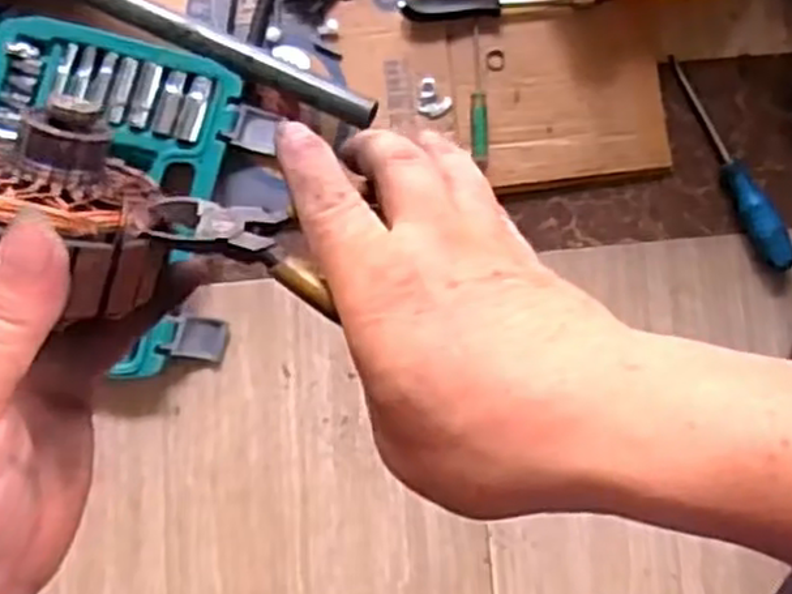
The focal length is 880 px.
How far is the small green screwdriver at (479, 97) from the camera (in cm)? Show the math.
Edge pixels: (478, 27), (477, 165)
Actual size parallel to the image plane ≈ 11.3 cm
Size in the image = √((478 - 477)² + (165 - 27)²) = 138 px
Depth = focal length × actual size / size in the image = 880 × 11.3 / 138 = 72.1 cm
